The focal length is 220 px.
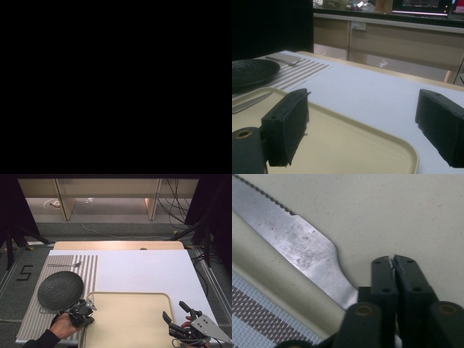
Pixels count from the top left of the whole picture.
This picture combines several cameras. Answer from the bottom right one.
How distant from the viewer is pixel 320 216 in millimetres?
115

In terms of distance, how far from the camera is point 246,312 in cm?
11.7

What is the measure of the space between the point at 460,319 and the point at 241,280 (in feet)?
0.340

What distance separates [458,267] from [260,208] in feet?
0.343

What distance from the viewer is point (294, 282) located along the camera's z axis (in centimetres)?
11.2

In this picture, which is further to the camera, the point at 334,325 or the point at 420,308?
the point at 334,325

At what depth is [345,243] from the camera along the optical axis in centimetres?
11.3

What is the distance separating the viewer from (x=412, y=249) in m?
0.110

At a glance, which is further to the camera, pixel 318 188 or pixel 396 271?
pixel 318 188

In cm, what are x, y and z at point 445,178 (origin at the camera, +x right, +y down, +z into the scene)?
(5.2, -4.4, 11.2)

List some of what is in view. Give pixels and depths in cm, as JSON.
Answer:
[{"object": "serrated table knife", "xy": [267, 223], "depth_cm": 11.6}]

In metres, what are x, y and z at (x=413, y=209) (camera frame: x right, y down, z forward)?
(0.034, -0.027, 0.112)

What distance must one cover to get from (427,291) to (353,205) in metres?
0.064

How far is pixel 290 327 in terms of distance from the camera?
11.4 cm

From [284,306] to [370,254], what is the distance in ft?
0.156

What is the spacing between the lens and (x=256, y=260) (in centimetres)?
11.4

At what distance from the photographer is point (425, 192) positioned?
112mm
